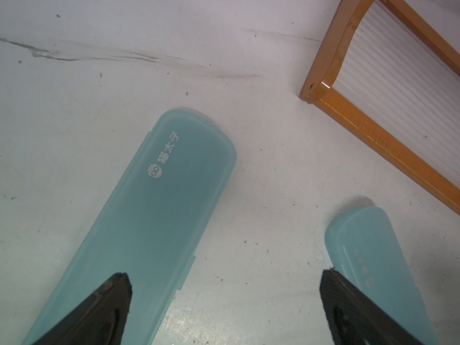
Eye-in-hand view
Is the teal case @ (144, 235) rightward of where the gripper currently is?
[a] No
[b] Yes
a
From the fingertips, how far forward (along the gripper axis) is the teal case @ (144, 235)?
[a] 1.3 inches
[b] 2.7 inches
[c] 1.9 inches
c
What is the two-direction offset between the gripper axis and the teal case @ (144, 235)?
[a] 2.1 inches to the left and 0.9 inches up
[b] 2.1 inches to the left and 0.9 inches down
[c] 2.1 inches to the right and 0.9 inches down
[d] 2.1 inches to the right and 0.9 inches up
b
